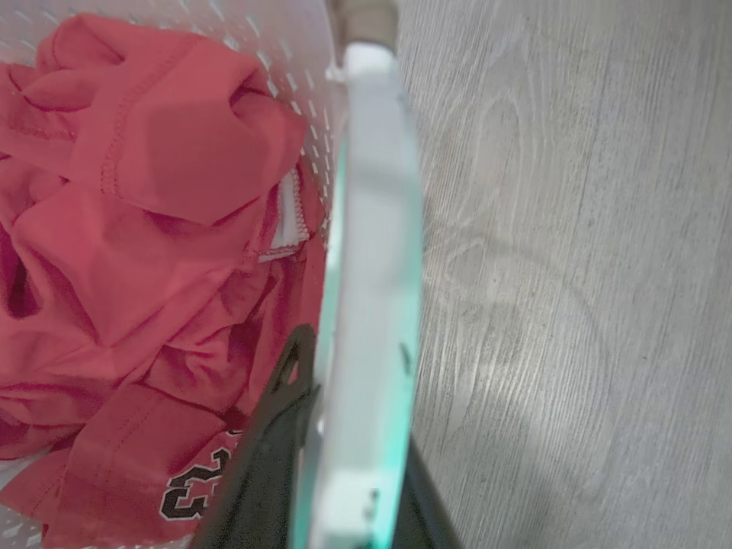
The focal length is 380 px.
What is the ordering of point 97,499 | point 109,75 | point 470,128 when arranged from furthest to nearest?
point 470,128 → point 97,499 → point 109,75

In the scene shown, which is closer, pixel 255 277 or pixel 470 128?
pixel 255 277

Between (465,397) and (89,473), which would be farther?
(465,397)

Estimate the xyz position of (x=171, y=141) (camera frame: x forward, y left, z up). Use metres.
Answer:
(0.124, 0.068, 0.047)

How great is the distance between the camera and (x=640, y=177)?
0.306 meters

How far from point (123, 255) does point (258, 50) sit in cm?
10.1

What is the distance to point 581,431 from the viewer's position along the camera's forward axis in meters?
0.306

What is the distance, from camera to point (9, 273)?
15.0cm

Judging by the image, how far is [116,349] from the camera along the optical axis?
0.540 ft

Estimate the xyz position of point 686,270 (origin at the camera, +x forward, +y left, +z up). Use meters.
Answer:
(0.307, -0.243, 0.003)

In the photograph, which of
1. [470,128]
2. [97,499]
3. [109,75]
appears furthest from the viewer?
[470,128]

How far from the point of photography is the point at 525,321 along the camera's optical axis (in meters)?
0.302

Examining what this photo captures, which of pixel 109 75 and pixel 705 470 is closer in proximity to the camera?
pixel 109 75

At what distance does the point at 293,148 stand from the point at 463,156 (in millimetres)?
184

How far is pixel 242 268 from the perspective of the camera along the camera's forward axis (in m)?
0.170

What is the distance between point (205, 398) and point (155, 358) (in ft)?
0.104

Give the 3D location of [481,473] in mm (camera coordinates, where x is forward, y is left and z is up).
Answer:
(303, -89, -155)

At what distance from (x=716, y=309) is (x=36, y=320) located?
44.2 centimetres

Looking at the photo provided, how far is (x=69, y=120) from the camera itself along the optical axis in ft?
0.473

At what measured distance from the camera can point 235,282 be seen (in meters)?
0.180

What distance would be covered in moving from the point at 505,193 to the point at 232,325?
0.226 meters

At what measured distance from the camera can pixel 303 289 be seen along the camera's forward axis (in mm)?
198

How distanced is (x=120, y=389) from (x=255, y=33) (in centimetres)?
17.0
